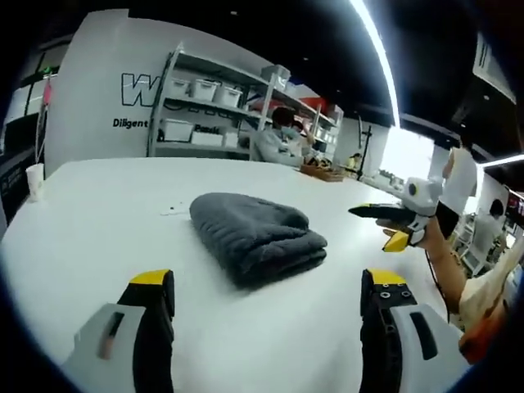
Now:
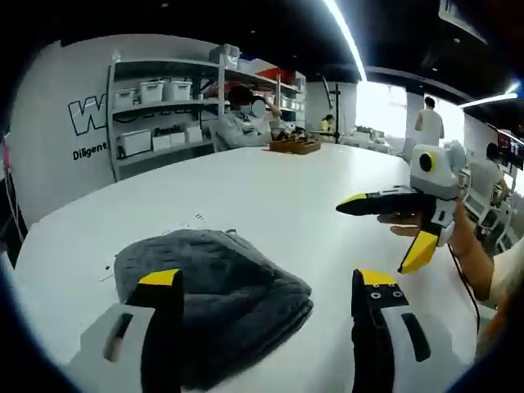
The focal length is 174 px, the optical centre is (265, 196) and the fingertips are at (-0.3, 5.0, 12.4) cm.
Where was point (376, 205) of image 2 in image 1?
[375, 212]
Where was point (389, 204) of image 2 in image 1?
[384, 212]
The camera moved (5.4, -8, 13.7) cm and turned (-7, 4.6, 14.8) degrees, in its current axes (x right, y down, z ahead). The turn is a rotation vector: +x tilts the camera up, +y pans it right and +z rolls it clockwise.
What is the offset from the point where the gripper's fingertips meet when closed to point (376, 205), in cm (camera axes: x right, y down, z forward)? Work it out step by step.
Match in image 1: (375, 212)
Lens distortion: too large to triangulate
Estimated depth ≈ 20.5 cm
Right of the camera ≈ 15.3 cm
Down from the camera ≈ 1.3 cm
Offset = (right, down, depth) - fingertips = (15.3, 1.3, 20.5) - (-0.3, 5.0, 12.4) = (15.6, -3.7, 8.1) cm
If I closed now, would that point be between the fingertips? no
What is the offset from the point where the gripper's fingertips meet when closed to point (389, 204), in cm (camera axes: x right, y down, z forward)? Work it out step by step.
Match in image 1: (384, 212)
Lens distortion: too large to triangulate
Estimated depth ≈ 19.2 cm
Right of the camera ≈ 16.8 cm
Down from the camera ≈ 1.1 cm
Offset = (right, down, depth) - fingertips = (16.8, 1.1, 19.2) - (-0.3, 5.0, 12.4) = (17.1, -3.9, 6.8) cm
If I closed now, would that point be between the fingertips? no
